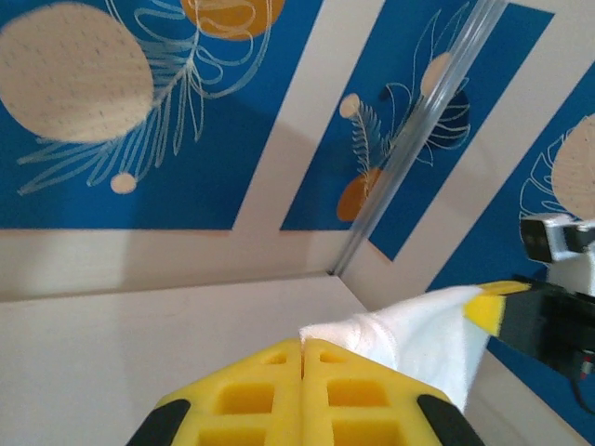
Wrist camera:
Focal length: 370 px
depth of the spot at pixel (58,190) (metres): 0.51
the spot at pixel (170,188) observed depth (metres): 0.61
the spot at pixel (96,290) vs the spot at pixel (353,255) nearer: spot at pixel (96,290)
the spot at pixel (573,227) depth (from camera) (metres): 0.30
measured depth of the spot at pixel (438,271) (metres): 0.85
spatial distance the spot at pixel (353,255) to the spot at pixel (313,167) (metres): 0.35
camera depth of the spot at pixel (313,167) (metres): 0.77
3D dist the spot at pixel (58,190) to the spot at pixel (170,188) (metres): 0.16
